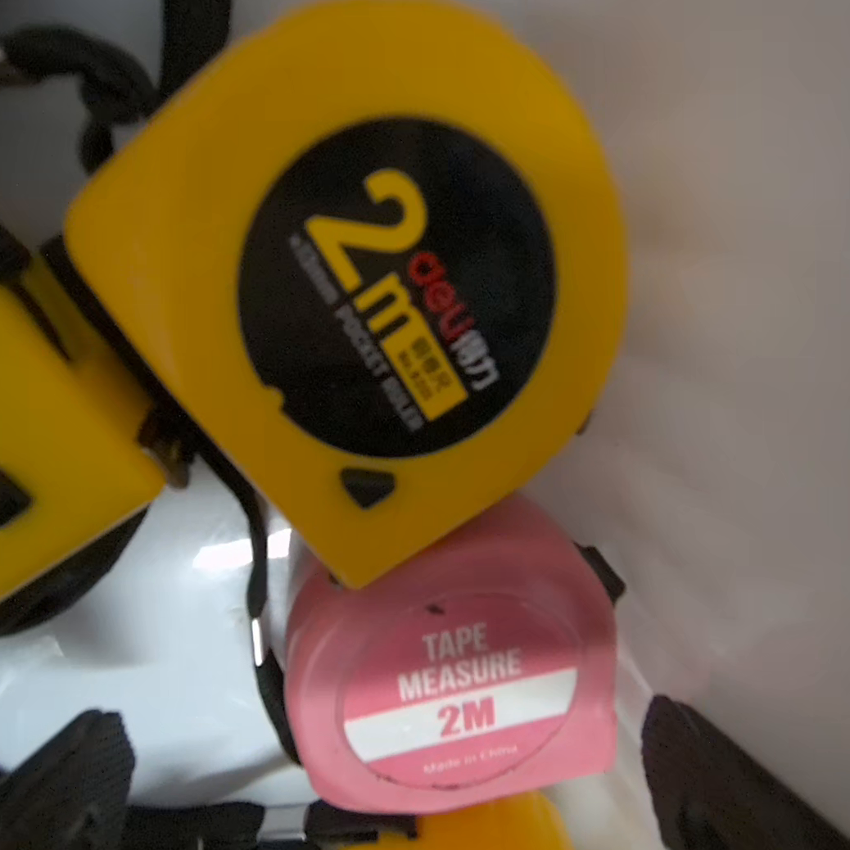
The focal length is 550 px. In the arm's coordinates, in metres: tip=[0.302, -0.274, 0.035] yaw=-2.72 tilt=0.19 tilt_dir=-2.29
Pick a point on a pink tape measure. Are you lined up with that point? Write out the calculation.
Pink tape measure: at (452, 675)
Where the gripper would land: (387, 733)
Gap right in the picture ≈ 0.011 m
Gap up in the picture ≈ 0.013 m
Picture right, in the arm's axes = (cos(yaw), sin(yaw)) = (cos(-2.72), sin(-2.72)) = (-0.912, -0.409)
Picture up, in the arm's axes = (-sin(yaw), cos(yaw)) = (0.409, -0.912)
Move = gap right × picture right + gap up × picture up = 0.011 × (-0.912, -0.409) + 0.013 × (0.409, -0.912) = (-0.005, -0.016) m
Goal = tip + move = (0.302, -0.274) + (-0.005, -0.016) = (0.297, -0.290) m
Distance to move = √((-0.005)² + (-0.016)²) = 0.017 m
Lined up (within 0.02 m)? 0.017 < 0.02, so yes
